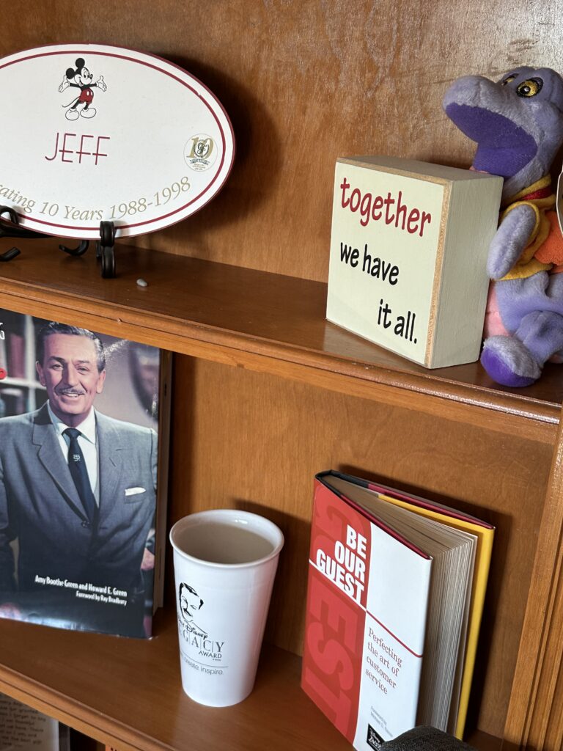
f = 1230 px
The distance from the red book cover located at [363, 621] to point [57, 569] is 31 cm.
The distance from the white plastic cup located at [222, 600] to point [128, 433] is 17 cm.
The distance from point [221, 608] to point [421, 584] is 18 cm.
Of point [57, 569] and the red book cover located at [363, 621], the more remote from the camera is point [57, 569].
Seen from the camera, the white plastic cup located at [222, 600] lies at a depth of 97 cm.
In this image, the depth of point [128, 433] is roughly 105 cm.
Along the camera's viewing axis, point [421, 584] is 87 cm out.
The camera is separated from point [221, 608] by 97 cm.
